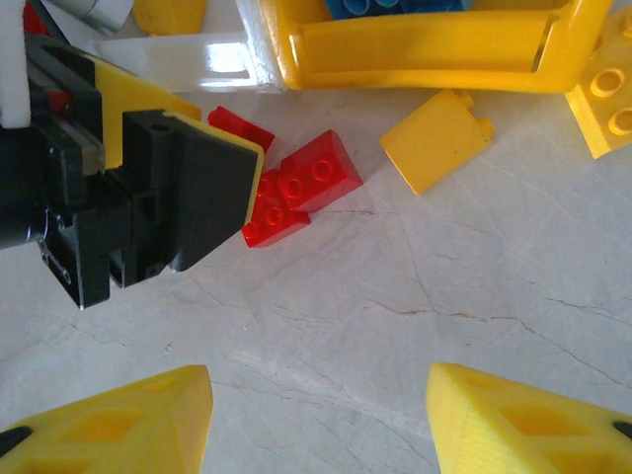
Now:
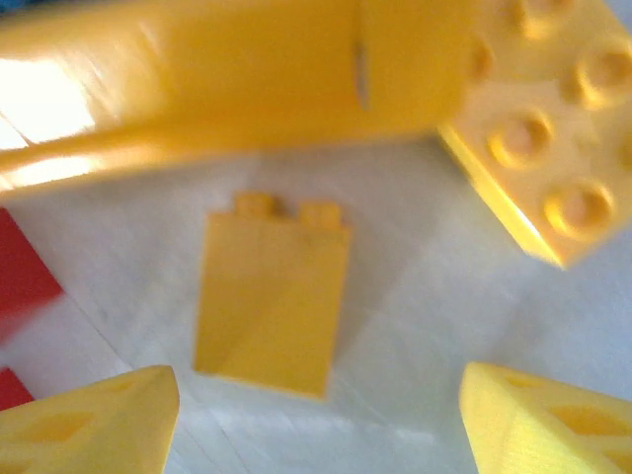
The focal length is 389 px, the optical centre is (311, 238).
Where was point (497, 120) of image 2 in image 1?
[598, 72]
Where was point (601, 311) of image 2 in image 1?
out of view
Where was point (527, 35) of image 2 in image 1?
out of view
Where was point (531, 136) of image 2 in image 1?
[614, 82]
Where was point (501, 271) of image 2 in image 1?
[581, 167]
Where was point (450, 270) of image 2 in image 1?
[551, 162]
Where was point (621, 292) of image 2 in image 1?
out of view
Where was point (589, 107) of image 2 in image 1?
out of view
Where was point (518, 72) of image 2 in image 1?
[616, 51]
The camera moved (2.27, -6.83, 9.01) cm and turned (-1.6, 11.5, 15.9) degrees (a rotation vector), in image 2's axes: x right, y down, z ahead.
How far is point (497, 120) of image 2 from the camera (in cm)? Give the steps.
Match in image 1: (598, 72)
Lens distortion: small
Without the rotation = (598, 72) rotated by (1.6, -11.5, -15.9) degrees = (445, 21)
Parallax in y = 21 - 120 = -99 px
Pixels from centre = 21 - 238 = -217 px
Depth = (focal length * move down - pixels from centre * move ahead) / parallax = (389 * (-6.83) - (-217) * 9.01) / (-99) = (-2656.87 - (-1955.17)) / (-99) = -701.7 / (-99) = 7.1 cm
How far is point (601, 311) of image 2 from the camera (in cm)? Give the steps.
Match in image 1: out of view, so can't triangulate
Depth by eye ≈ 8.8 cm
